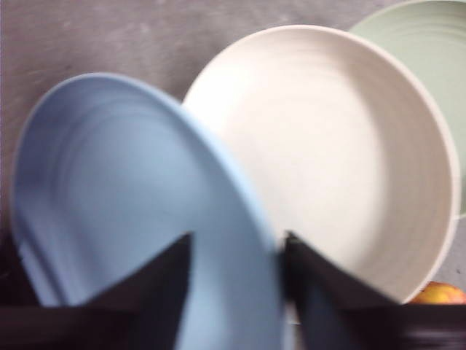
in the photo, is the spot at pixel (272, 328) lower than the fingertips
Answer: yes
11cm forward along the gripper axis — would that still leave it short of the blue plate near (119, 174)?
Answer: no
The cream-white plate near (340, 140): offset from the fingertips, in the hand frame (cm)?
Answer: right by 6.7cm / up by 1.7cm / forward by 9.7cm
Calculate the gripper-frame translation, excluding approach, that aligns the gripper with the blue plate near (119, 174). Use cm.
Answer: left by 6.5cm / up by 0.9cm
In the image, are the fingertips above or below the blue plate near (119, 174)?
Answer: below
